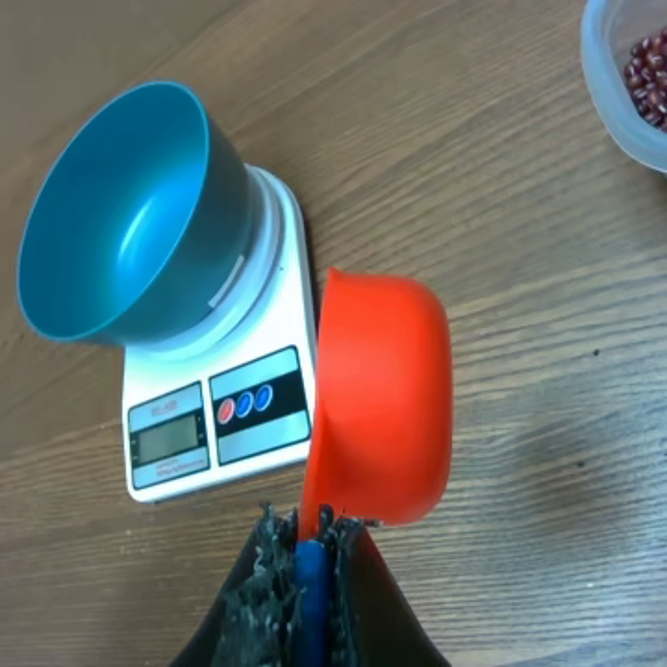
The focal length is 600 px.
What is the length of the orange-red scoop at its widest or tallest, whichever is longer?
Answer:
approximately 53 millimeters
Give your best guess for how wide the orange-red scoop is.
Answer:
approximately 28 millimeters
